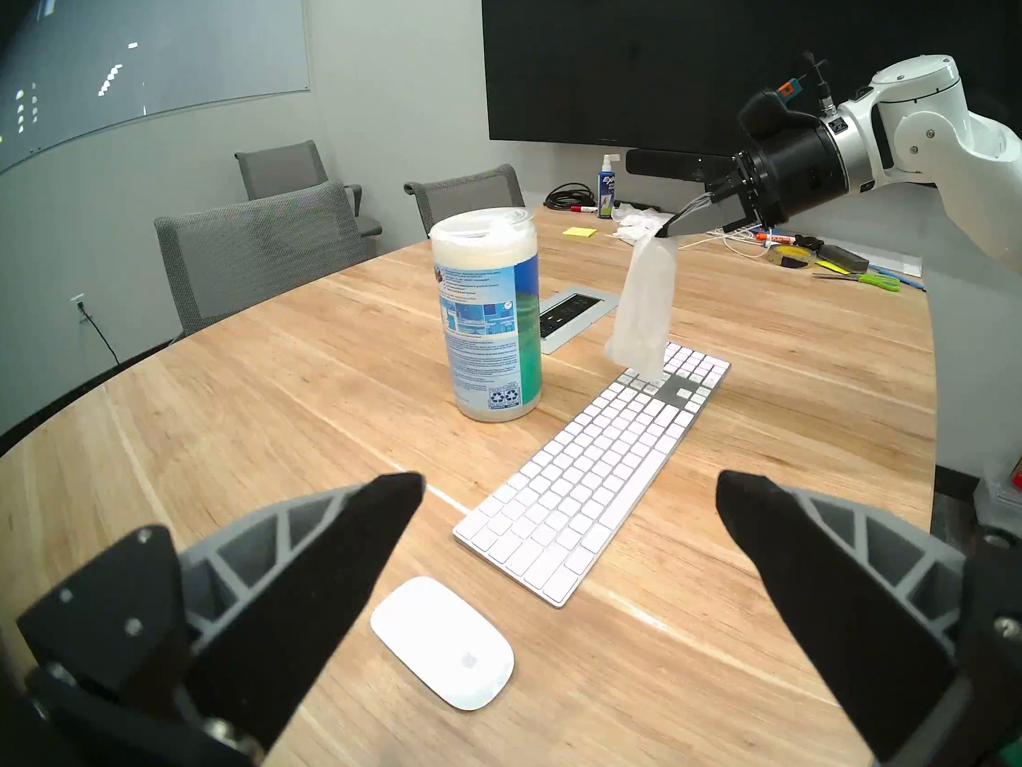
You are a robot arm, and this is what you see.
| the mouse aperture needed | 0.057 m |
| camera range to the wipe | 0.462 m |
| distance from camera to the mouse | 0.276 m |
